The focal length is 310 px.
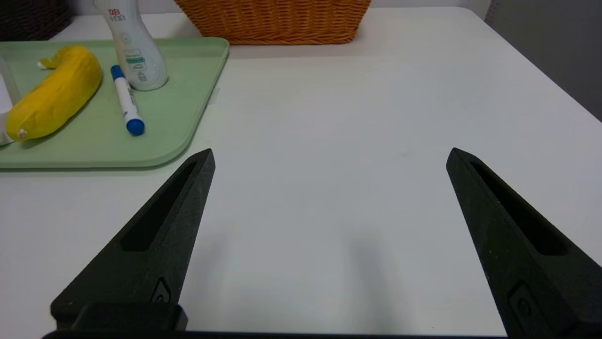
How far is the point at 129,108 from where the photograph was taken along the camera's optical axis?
0.306 m

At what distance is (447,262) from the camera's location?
0.198 m

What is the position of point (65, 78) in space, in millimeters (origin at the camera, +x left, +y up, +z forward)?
(248, 97, 315)

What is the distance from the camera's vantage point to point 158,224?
0.086m

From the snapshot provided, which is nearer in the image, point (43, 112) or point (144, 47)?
point (43, 112)

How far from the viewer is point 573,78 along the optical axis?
640 millimetres

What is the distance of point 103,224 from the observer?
0.747ft

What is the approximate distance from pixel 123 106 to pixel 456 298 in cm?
33.6

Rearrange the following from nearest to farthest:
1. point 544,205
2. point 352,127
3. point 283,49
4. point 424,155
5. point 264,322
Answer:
point 264,322 < point 544,205 < point 424,155 < point 352,127 < point 283,49

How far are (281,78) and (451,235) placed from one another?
26.6 centimetres

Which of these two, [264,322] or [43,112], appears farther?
[43,112]

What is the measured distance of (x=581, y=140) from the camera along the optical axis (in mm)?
280

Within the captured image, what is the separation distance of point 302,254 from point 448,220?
110 millimetres

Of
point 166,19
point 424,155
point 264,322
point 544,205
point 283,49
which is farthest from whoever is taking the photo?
point 166,19

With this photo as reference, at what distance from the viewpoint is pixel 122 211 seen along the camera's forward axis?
236mm

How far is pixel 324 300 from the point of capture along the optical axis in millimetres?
183

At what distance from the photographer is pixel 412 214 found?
0.226 meters

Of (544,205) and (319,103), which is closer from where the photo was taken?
(544,205)

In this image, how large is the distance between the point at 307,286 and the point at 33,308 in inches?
6.63

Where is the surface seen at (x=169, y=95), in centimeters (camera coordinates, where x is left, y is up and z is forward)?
(15.5, 8.8, 35.1)

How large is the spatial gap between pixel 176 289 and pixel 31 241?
212 mm

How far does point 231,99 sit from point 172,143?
3.53 inches

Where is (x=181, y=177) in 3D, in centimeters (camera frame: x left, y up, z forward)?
(4.0, -0.2, 10.1)
